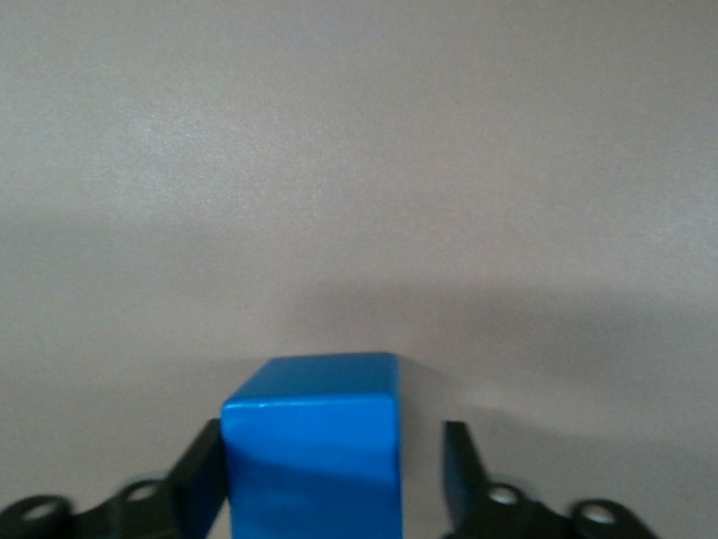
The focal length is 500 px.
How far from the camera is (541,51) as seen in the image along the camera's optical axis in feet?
0.560

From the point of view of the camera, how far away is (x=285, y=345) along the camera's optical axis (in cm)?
18.5

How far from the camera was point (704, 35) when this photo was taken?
0.545 feet

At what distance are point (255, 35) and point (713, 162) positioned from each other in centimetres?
16.9

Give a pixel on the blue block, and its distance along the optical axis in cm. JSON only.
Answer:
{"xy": [314, 461], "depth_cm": 13.6}

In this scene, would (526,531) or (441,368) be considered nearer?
(526,531)

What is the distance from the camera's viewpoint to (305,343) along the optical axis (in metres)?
0.185

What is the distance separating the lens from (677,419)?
176mm

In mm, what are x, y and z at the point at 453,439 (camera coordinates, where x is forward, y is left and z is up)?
(140, -27, -48)

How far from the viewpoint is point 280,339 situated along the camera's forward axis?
185mm

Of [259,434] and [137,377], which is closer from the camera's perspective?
[259,434]

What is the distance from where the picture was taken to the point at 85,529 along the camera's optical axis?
107 millimetres

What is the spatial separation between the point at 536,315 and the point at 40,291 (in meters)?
0.186

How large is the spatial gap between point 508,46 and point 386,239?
0.080 meters

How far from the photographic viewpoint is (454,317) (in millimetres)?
180

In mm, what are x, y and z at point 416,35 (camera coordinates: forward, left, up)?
(174, -20, 83)

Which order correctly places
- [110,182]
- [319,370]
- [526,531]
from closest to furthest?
[526,531], [319,370], [110,182]

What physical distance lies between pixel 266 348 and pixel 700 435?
162 millimetres
